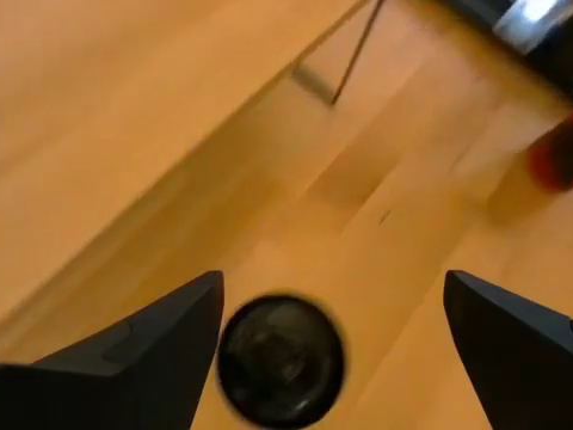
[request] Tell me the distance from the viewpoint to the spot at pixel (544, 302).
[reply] 35.1 cm
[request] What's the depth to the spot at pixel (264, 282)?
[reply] 31.8 cm
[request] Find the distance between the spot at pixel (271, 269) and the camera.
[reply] 32.2 cm
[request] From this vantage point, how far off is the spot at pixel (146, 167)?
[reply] 18.2 cm
